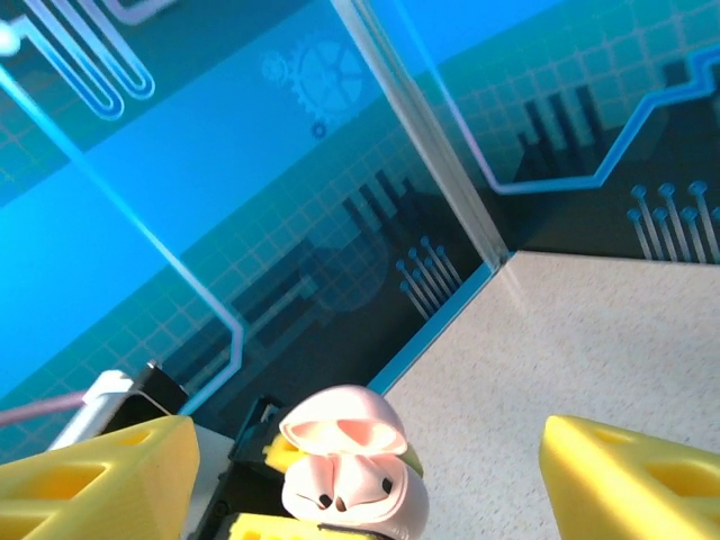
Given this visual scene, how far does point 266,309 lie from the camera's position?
75.6cm

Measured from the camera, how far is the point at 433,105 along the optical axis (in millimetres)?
812

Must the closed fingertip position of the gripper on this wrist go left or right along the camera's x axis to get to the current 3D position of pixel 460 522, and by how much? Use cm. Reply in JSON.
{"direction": "right", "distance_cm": 11.7}

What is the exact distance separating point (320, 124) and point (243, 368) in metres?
0.442

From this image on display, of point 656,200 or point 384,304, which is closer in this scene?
point 656,200

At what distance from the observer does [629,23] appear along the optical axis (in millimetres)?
491

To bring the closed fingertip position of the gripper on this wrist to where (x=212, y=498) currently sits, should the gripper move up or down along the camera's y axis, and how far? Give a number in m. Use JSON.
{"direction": "down", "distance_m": 0.052}

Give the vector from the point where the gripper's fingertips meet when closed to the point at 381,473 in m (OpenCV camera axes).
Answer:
(0.005, 0.025, 0.040)

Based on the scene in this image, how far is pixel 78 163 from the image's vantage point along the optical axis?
60.9 cm

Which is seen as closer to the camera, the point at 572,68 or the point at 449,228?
the point at 572,68

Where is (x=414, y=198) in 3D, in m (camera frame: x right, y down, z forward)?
(0.105, -0.150, 0.872)

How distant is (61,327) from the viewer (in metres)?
0.620

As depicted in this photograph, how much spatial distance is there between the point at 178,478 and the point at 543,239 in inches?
33.41

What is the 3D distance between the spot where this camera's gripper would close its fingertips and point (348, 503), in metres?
0.050

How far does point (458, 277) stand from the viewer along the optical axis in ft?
3.100

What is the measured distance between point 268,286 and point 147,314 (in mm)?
192

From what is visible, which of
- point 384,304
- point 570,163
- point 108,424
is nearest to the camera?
point 108,424

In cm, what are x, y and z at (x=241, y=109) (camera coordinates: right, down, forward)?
(-19.3, -26.5, 70.5)

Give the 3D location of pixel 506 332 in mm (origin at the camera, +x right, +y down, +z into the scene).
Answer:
(244, 97, 738)

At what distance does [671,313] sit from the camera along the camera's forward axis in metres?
0.582

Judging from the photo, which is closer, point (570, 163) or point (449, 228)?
point (570, 163)

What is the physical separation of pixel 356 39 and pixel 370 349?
0.569m

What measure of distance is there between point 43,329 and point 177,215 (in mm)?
242

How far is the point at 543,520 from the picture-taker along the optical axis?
0.470 metres

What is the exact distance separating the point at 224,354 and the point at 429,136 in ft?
1.805

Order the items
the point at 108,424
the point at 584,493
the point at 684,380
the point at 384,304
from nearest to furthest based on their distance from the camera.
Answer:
the point at 584,493 → the point at 108,424 → the point at 684,380 → the point at 384,304

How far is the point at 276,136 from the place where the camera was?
735mm
